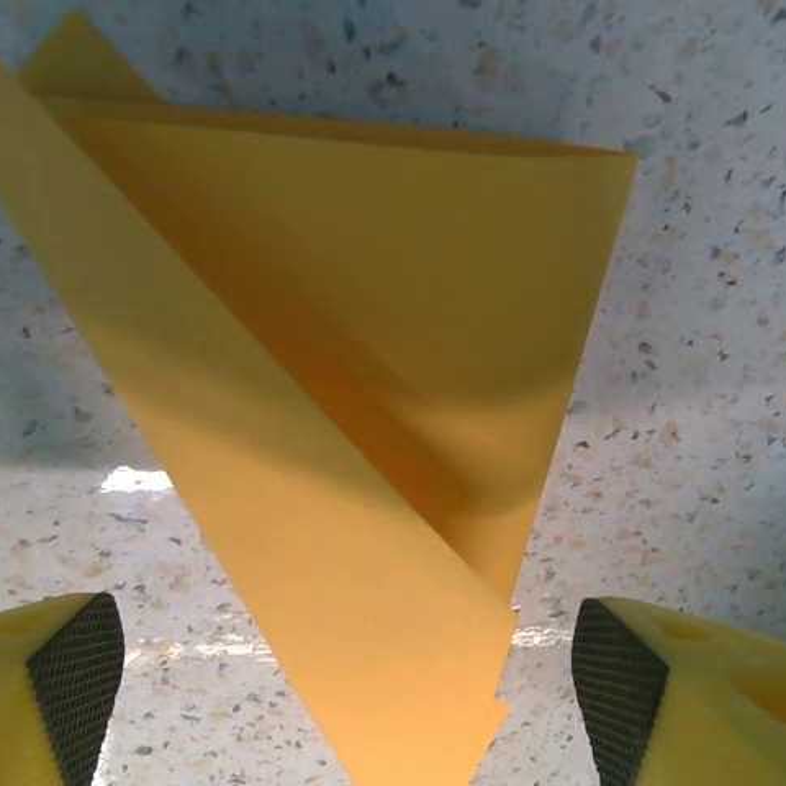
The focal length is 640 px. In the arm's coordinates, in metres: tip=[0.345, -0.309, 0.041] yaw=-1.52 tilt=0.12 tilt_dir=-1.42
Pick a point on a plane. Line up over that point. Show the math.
Plane: at (354, 410)
Spot straight below the gripper: (328, 510)
Gap right in the image: about 0.004 m
Gap up in the image: about 0.024 m
Image right, in the arm's axes = (cos(yaw), sin(yaw)) = (cos(-1.52), sin(-1.52)) = (0.051, -0.999)
Image up, in the arm's axes = (-sin(yaw), cos(yaw)) = (0.999, 0.051)
Move = gap right * image right + gap up * image up = 0.004 * (0.051, -0.999) + 0.024 * (0.999, 0.051) = (0.024, -0.003) m
Target = tip + move = (0.345, -0.309) + (0.024, -0.003) = (0.369, -0.312) m
Length of the move = sqrt(0.024^2 + (-0.003)^2) = 0.024 m
Already lined up (within 0.02 m)? 0.024 >= 0.02, so no
